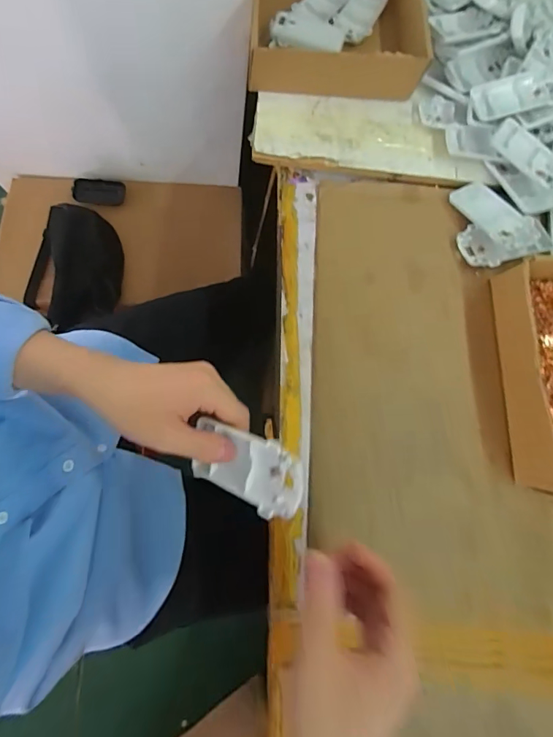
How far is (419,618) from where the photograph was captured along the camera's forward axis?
43.5 centimetres

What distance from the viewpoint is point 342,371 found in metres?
0.49

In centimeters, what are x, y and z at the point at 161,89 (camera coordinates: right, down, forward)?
(-18.3, -44.7, 58.7)

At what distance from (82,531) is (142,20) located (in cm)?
60.7

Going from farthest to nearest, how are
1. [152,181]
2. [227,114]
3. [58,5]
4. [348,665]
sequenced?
[152,181] > [227,114] > [58,5] > [348,665]

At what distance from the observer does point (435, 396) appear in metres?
0.49

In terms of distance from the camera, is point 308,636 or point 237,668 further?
point 237,668

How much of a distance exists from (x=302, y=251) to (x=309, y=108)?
0.18 meters

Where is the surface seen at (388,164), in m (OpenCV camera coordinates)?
(0.132, -0.249, 0.489)

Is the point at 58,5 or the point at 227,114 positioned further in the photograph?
the point at 227,114

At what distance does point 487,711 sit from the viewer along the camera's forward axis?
0.45 m

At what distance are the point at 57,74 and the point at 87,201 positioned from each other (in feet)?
0.98

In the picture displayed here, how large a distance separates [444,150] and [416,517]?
1.297 ft

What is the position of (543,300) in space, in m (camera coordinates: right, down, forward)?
(0.271, -0.082, 0.477)

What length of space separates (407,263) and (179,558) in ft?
1.46

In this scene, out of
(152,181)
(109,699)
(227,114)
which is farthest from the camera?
(109,699)

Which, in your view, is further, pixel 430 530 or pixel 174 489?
pixel 174 489

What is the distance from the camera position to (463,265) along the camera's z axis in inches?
19.49

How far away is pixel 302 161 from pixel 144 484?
47.0 cm

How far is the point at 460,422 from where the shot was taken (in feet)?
1.58

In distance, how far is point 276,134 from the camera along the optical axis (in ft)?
1.54

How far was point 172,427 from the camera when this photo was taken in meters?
0.35

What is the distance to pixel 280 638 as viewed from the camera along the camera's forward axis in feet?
1.46
